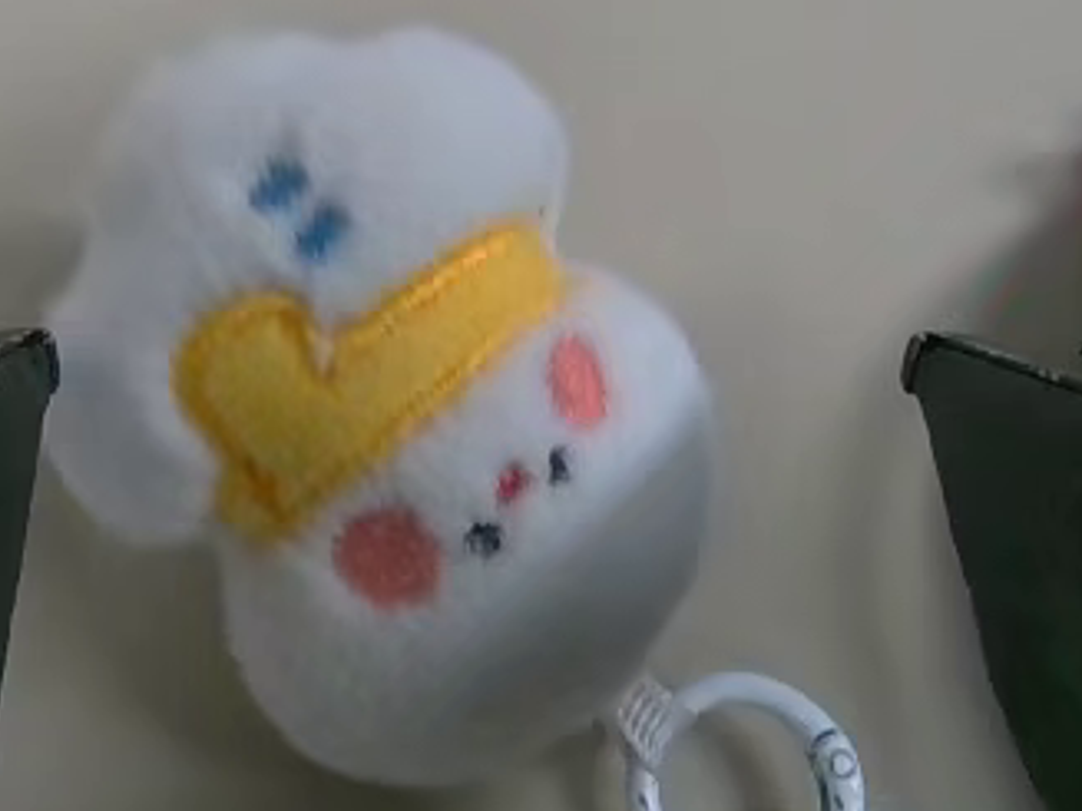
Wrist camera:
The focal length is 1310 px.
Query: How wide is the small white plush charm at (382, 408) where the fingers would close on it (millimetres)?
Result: 47
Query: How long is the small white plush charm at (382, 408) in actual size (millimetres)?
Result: 68
